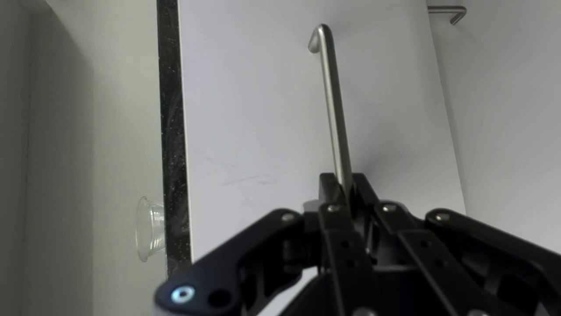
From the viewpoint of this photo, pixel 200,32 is 0.186 meters away.
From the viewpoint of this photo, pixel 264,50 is 0.187 meters away.
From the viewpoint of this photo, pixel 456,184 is 0.182 meters away.
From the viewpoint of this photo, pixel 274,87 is 0.184 meters away.
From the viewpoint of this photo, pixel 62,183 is 0.863 meters away.
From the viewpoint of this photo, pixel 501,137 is 0.390 meters away.
